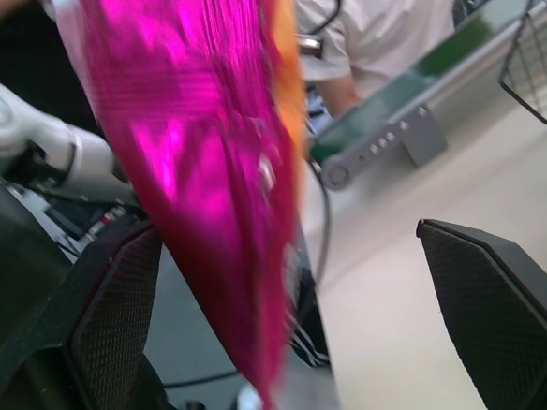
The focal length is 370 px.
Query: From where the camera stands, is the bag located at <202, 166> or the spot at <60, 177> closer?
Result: bag located at <202, 166>
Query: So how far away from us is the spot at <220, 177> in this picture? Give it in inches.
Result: 3.6
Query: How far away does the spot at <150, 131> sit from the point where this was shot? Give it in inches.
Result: 3.7
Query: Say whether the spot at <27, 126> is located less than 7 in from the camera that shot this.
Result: Nope
